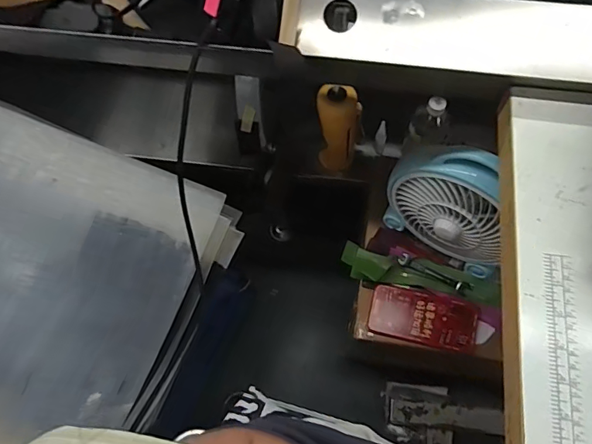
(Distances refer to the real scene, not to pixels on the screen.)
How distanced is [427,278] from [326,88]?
353 millimetres

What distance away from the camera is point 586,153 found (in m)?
0.38

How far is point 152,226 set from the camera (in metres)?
0.67

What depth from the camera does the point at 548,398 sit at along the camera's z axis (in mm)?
316

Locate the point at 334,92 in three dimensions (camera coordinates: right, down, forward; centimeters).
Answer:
(6.4, -21.4, 73.7)

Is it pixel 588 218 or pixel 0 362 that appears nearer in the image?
pixel 588 218

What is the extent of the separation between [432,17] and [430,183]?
200 mm

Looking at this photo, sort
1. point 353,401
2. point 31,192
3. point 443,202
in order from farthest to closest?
point 353,401 > point 31,192 > point 443,202

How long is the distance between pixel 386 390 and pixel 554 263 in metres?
0.78

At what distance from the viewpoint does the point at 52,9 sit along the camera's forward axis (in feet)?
1.75

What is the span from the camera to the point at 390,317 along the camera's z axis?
2.229 ft

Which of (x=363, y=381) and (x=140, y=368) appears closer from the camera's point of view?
(x=140, y=368)

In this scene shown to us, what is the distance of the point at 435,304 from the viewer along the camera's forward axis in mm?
685

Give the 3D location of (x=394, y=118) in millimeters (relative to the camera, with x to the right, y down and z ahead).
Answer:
(191, -199, 847)

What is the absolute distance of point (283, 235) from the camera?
115.7cm

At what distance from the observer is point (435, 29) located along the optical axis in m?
0.52

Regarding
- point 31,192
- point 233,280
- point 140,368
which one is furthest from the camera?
point 233,280

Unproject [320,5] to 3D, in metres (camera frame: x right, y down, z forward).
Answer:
(0.030, -0.254, 0.525)

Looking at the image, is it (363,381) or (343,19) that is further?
(363,381)

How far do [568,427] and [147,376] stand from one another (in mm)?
527

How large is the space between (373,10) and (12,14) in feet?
1.33

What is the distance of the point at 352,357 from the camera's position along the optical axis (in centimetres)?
109.0

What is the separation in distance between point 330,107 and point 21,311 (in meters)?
0.56
